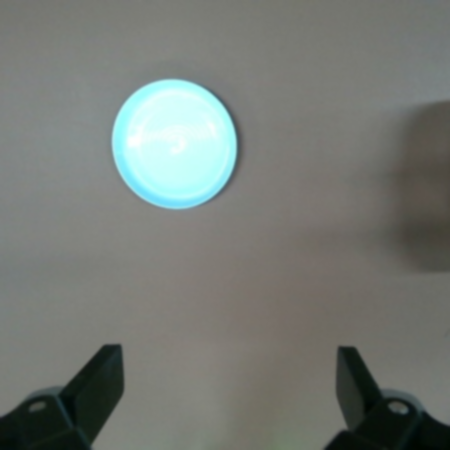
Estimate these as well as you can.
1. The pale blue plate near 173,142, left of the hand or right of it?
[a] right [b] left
b
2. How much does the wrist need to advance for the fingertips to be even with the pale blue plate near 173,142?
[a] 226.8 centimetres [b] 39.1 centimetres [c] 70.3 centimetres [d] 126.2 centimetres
b
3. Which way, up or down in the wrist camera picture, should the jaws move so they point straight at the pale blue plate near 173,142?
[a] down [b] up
b
